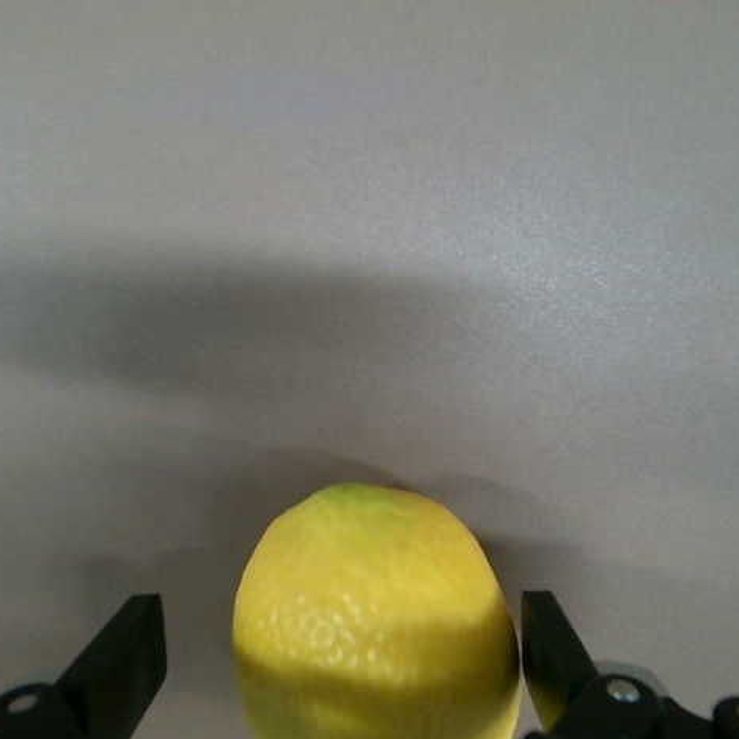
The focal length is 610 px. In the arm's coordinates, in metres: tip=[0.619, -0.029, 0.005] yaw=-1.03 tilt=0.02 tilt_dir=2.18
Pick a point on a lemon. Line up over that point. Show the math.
Lemon: pixel (375, 637)
Spot straight below the gripper: (344, 601)
Error right in the picture ≈ 0.010 m
Error up in the picture ≈ 0.015 m (measured parallel to the ground, though from here the point appears below the landing spot)
Picture right, in the arm's axes = (cos(yaw), sin(yaw)) = (cos(-1.03), sin(-1.03)) = (0.515, -0.857)
Picture up, in the arm's axes = (-sin(yaw), cos(yaw)) = (0.857, 0.515)
Move = error right * picture right + error up * picture up = 0.010 * (0.515, -0.857) + 0.015 * (0.857, 0.515) = (0.018, -0.001) m
Goal = tip + move = (0.619, -0.029) + (0.018, -0.001) = (0.637, -0.030) m
Length of the move = sqrt(0.018^2 + (-0.001)^2) = 0.018 m
Already lined up (within 0.02 m)? 0.018 < 0.02, so yes
